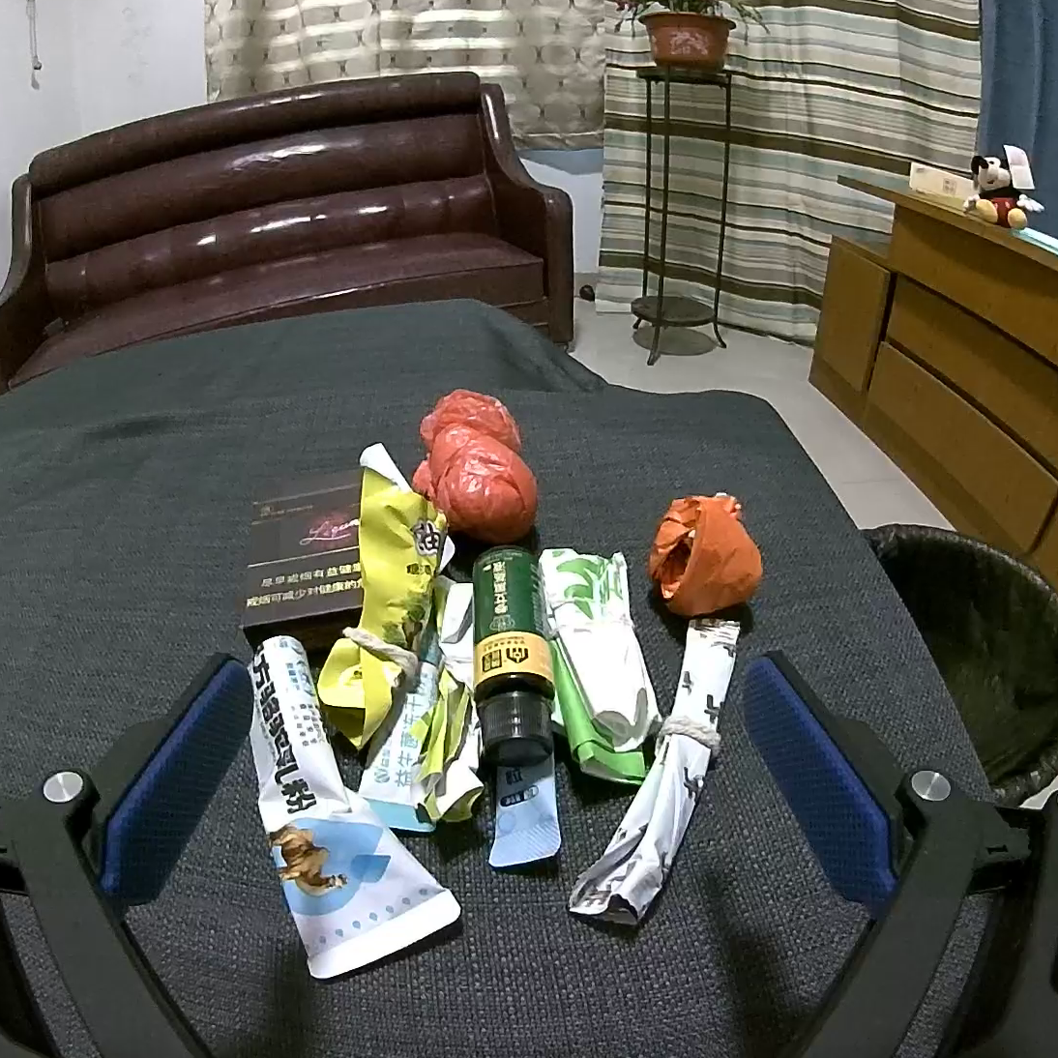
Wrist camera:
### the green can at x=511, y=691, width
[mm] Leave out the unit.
19

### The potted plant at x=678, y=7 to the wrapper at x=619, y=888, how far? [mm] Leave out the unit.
1908

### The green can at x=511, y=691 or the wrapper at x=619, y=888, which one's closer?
wrapper

